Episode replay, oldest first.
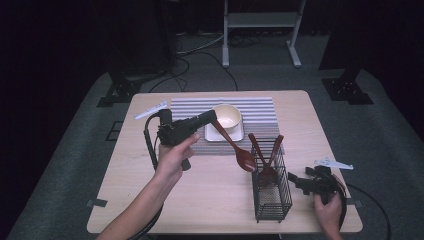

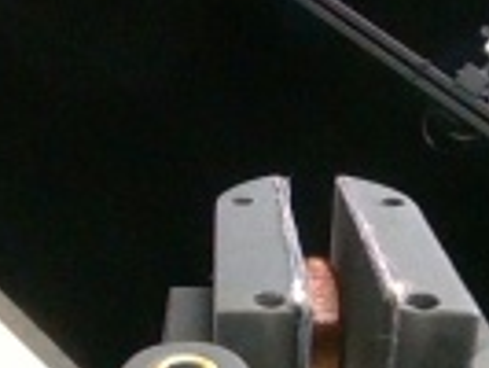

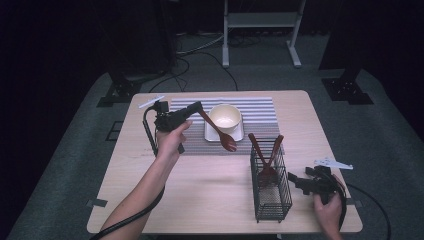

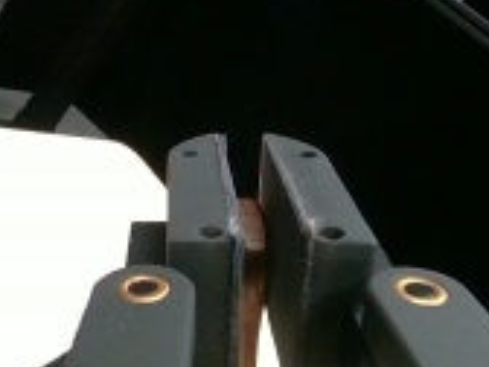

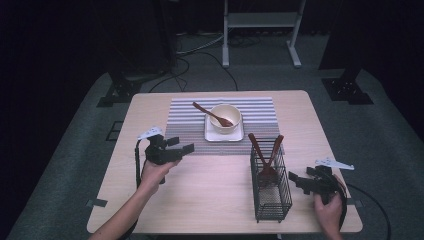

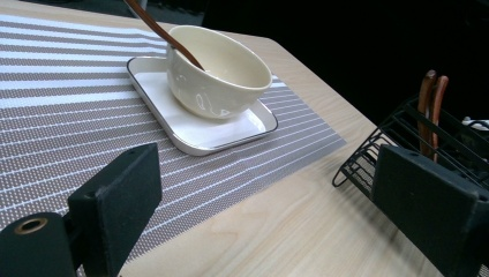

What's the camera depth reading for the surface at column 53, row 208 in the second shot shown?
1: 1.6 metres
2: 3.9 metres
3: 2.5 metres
1
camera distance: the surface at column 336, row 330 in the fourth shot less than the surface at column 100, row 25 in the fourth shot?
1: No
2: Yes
2
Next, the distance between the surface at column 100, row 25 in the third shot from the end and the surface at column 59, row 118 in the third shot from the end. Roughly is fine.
0.3 metres.
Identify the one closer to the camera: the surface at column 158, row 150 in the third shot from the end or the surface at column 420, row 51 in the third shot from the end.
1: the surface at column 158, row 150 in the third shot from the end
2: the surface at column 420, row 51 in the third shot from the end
2
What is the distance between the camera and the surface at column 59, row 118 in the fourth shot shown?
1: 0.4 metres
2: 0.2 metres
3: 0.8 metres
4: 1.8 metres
4
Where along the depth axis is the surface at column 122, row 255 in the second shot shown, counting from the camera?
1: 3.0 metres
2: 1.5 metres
2
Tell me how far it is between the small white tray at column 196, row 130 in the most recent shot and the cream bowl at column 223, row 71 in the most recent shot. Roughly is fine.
0.1 metres.
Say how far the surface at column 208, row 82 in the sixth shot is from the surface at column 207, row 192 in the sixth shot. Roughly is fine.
0.1 metres.
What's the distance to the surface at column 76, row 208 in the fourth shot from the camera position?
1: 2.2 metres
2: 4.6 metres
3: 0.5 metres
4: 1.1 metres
3
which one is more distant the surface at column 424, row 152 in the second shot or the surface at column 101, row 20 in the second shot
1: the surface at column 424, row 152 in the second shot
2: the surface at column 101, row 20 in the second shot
2
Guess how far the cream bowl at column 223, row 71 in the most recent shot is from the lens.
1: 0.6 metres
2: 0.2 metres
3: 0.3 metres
3
